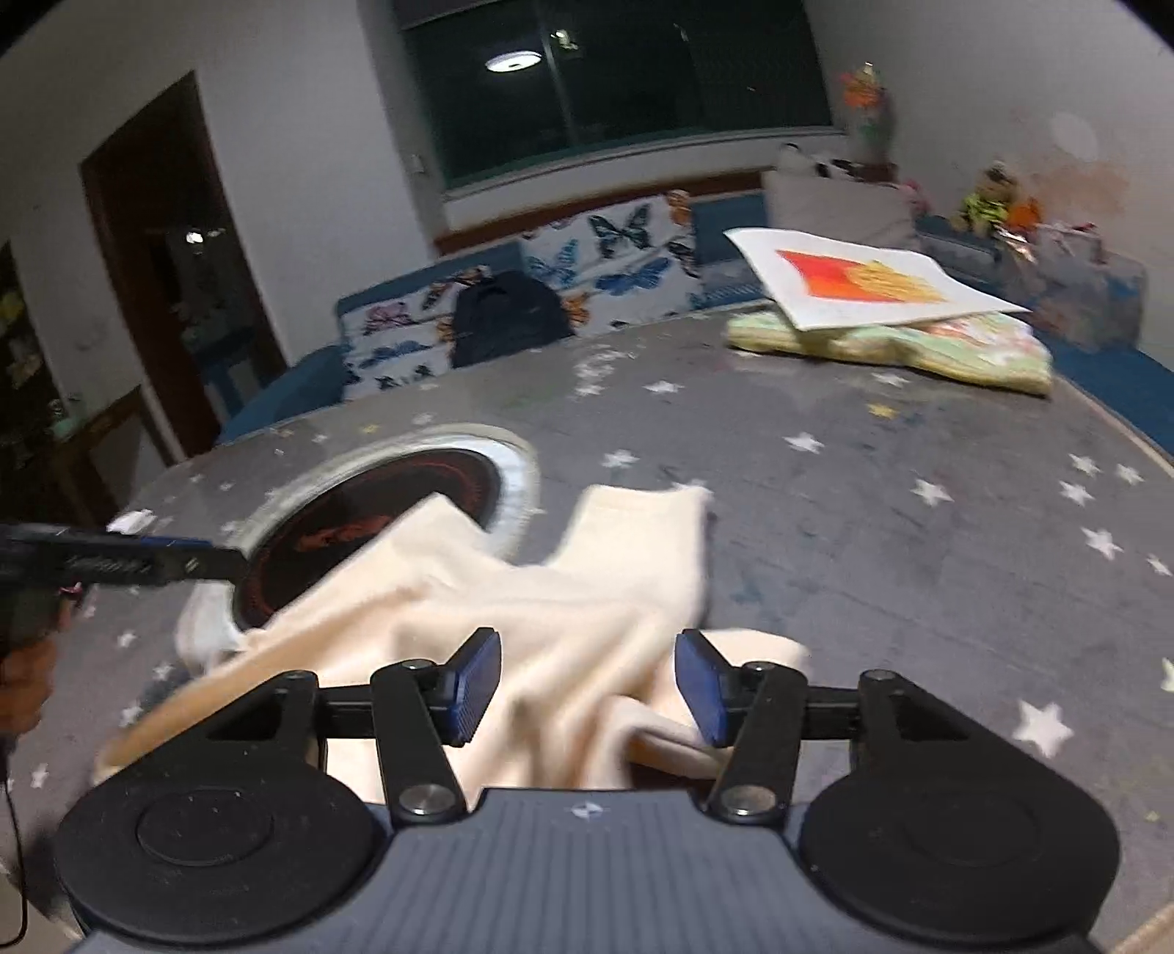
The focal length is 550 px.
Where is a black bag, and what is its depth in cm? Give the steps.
Location: (507, 312)
Edges: (452, 328), (559, 299)
Span in pixels = sqrt((559 - 452)^2 + (328 - 299)^2) = 111 px
Actual span: about 34.4 cm
Depth = focal length * actual span / span in pixels = 550 * 34.4 / 111 = 170.5 cm
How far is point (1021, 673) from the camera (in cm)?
16.3
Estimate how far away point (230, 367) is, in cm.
293.3
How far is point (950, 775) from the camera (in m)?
0.052
